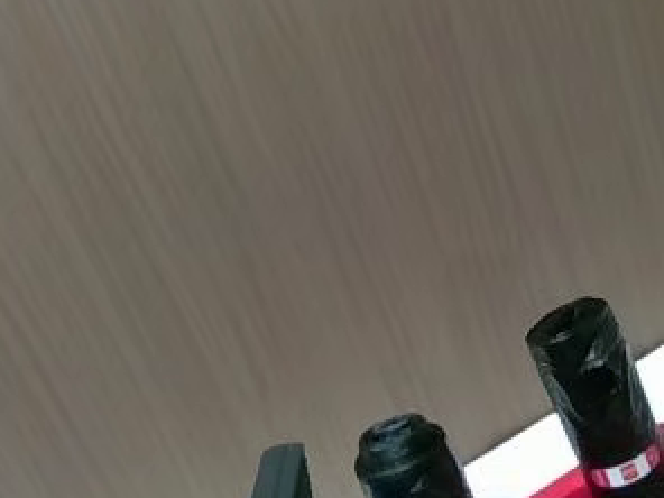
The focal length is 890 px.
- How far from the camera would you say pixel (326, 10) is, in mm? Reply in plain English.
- From where the picture was taken, pixel (326, 10) is about 527 millimetres away.
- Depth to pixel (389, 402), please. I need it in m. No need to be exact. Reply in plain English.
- Pixel (389, 402) appears at a camera distance of 0.59 metres.
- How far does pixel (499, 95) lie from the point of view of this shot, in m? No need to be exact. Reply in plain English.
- Pixel (499, 95) appears at a camera distance of 0.57 metres.
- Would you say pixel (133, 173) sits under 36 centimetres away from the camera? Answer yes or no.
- No
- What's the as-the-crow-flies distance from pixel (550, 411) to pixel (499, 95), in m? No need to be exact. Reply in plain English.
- As the crow flies, pixel (550, 411) to pixel (499, 95) is 0.23 metres.
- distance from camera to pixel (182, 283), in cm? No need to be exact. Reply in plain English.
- In camera coordinates, pixel (182, 283) has a depth of 53 centimetres.
